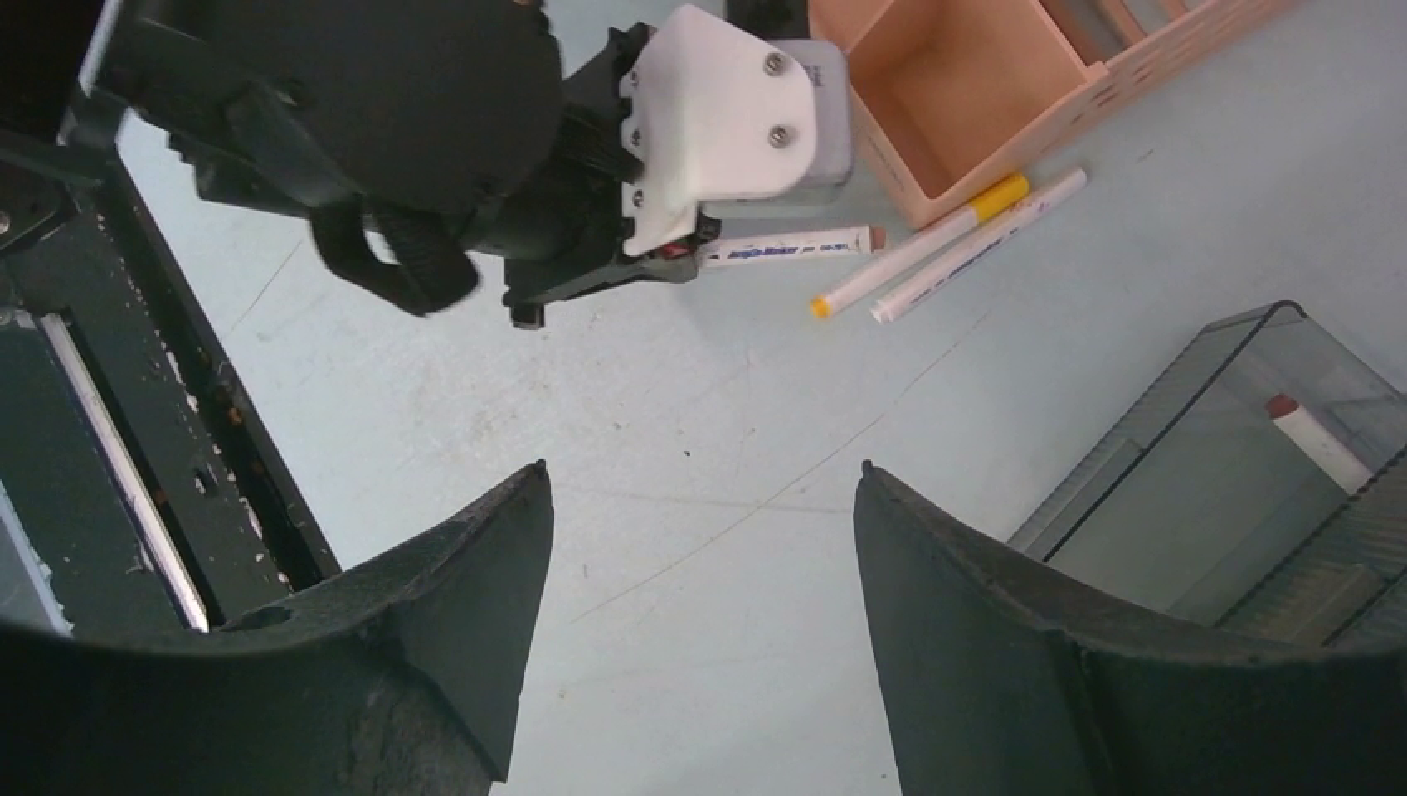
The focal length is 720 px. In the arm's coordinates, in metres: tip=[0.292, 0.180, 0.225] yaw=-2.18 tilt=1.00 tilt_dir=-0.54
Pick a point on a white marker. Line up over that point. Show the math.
White marker: at (989, 239)
Where the gripper would land: (745, 475)
Error right in the picture ≈ 0.121 m
Error up in the picture ≈ 0.116 m
Picture right, in the arm's axes = (cos(yaw), sin(yaw)) = (cos(-2.18), sin(-2.18)) = (-0.572, -0.820)
Picture up, in the arm's axes = (-sin(yaw), cos(yaw)) = (0.820, -0.572)
Move = error right × picture right + error up × picture up = 0.121 × (-0.572, -0.820) + 0.116 × (0.820, -0.572) = (0.026, -0.166) m
Target = tip + move = (0.292, 0.180) + (0.026, -0.166) = (0.318, 0.014) m
Distance to move = √(0.026² + (-0.166)²) = 0.168 m
Already lined up (within 0.02 m)? 0.168 ≥ 0.02, so no
